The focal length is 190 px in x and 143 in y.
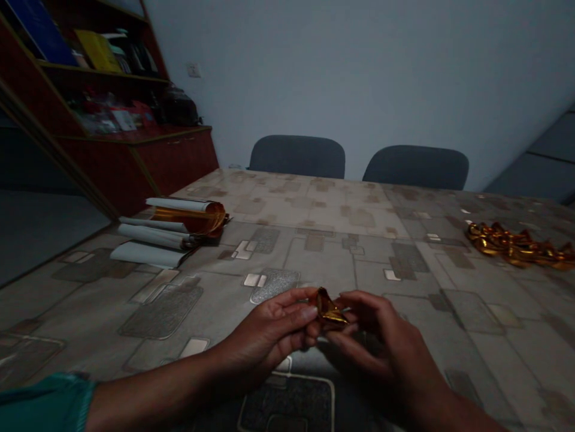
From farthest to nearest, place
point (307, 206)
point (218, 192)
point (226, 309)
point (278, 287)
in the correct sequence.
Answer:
point (218, 192)
point (307, 206)
point (278, 287)
point (226, 309)

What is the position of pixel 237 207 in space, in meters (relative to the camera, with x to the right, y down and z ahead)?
(-0.133, -0.031, 0.523)

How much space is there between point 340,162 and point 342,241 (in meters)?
0.547

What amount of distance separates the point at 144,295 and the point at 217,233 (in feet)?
0.530

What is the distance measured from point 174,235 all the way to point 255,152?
61.4cm

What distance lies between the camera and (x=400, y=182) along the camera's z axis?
0.715 metres

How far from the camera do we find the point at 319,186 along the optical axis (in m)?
0.661

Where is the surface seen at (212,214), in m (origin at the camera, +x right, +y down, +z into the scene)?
(-0.159, -0.006, 0.425)

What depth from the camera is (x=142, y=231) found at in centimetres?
35.0

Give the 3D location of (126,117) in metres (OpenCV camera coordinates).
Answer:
(-0.961, -0.784, 1.226)

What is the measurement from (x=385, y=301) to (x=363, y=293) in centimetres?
2.1

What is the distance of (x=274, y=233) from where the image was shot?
424 mm

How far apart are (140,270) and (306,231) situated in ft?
1.005

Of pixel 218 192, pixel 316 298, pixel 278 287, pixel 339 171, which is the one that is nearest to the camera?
pixel 316 298

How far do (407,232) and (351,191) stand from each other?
0.263 metres

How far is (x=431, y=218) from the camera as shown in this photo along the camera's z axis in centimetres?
48.9

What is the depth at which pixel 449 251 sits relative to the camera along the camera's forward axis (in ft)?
1.252

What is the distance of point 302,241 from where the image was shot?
40.3 cm

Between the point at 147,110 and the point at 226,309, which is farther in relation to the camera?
the point at 147,110

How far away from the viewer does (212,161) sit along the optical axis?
181.9 cm

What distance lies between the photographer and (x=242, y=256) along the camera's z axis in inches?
14.38

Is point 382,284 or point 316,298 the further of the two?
point 382,284

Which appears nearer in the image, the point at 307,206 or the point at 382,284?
the point at 382,284
